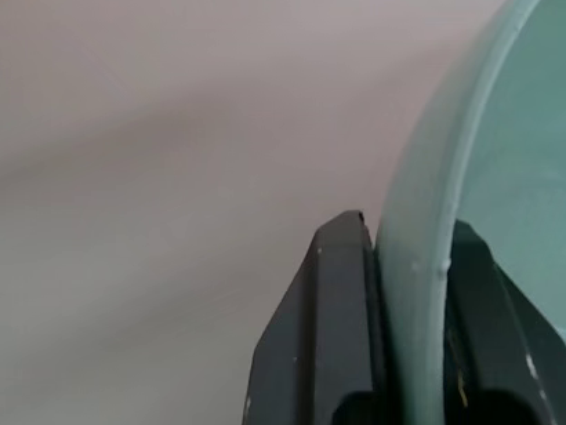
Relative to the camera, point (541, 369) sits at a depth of 2 inches.
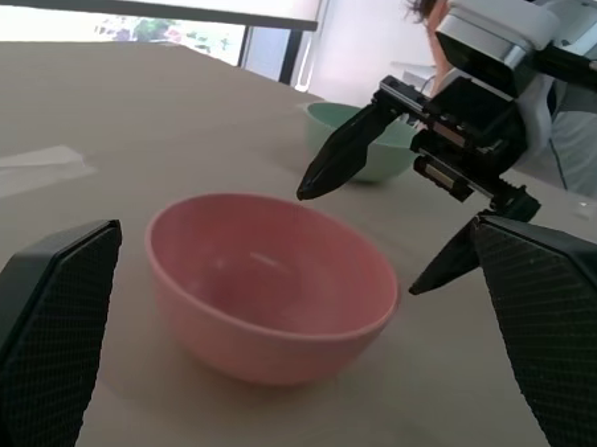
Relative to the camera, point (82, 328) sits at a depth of 3 inches.
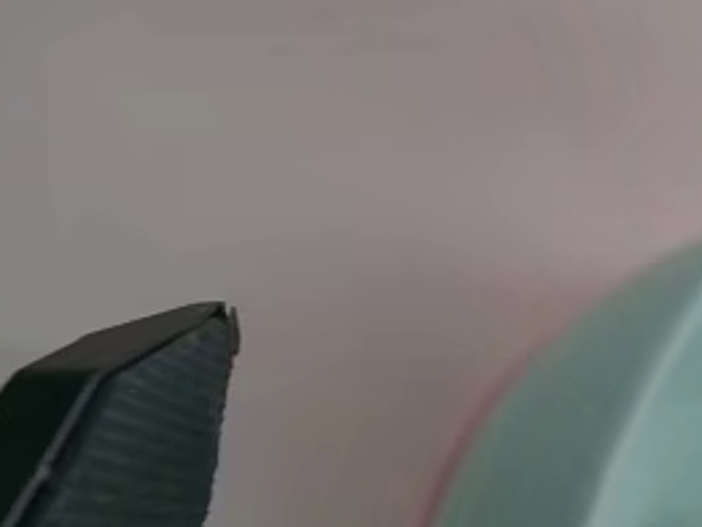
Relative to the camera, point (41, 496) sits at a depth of 3 inches.
